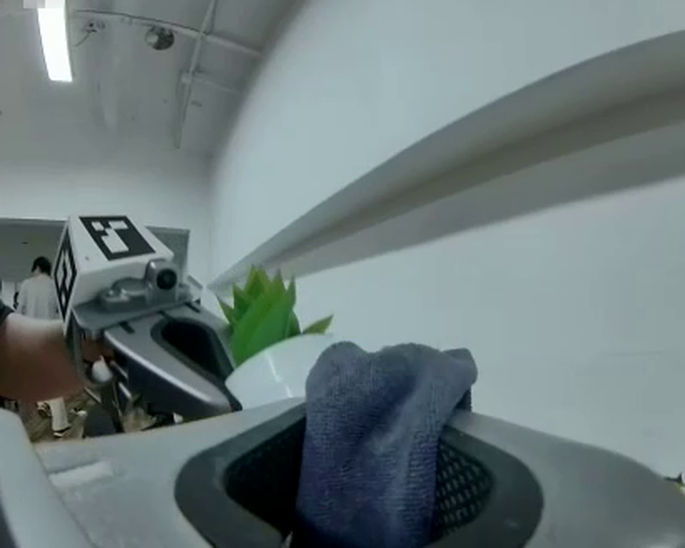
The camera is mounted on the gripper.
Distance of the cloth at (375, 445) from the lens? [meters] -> 0.077 metres
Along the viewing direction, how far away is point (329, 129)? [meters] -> 0.708 metres
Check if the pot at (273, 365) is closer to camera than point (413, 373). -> No
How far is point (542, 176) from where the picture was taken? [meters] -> 0.393 metres
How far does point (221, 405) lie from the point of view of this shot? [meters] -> 0.131 metres
